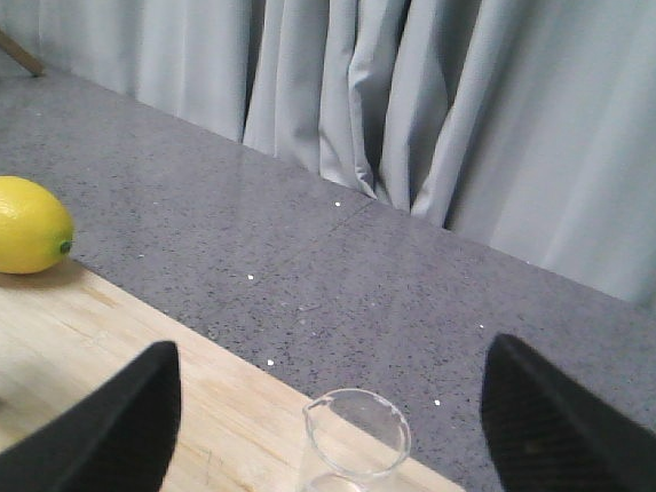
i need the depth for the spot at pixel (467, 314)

~49.3 centimetres

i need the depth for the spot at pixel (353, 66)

~58.3 centimetres

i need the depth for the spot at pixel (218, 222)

~54.9 centimetres

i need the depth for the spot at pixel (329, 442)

~32.7 centimetres

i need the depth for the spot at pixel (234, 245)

~52.1 centimetres

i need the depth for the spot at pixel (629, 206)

~52.6 centimetres

